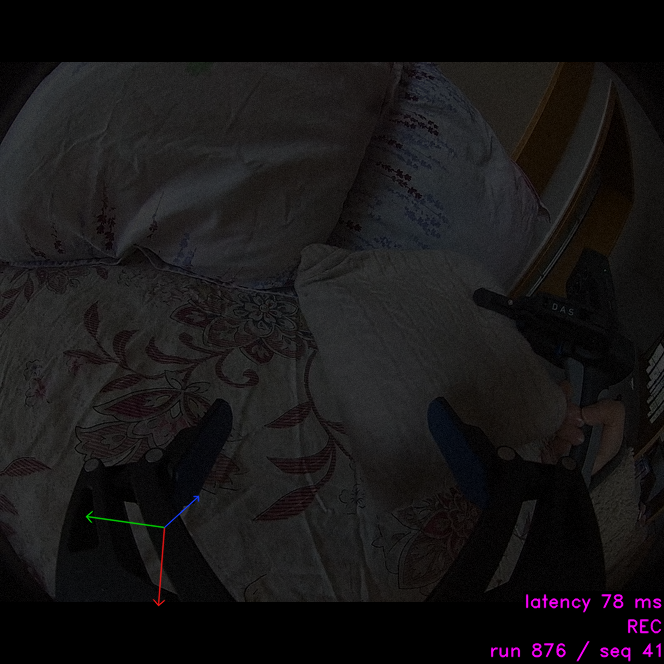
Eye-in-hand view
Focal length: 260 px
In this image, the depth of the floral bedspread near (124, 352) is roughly 14.0 cm.
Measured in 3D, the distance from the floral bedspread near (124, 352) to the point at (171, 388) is 4.8 cm.
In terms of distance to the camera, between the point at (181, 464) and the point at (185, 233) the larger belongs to the point at (185, 233).
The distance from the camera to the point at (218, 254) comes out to 20.7 cm.
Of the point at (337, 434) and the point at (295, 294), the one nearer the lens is the point at (337, 434).
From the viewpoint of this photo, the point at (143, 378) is 13.8 cm away.
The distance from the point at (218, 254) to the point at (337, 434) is 18.4 cm.
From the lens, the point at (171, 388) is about 14.4 cm away.
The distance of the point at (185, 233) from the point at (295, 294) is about 14.2 cm.
